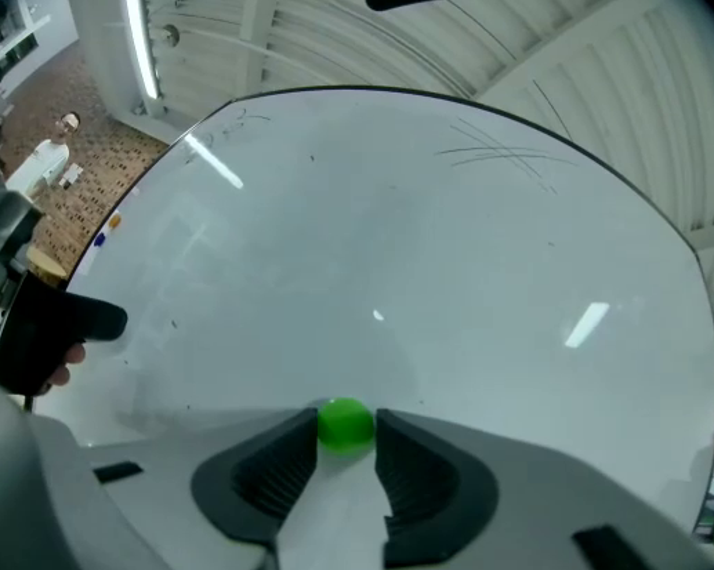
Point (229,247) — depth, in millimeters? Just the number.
159
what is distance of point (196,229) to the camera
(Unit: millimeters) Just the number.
176
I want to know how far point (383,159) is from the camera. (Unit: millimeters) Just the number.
195
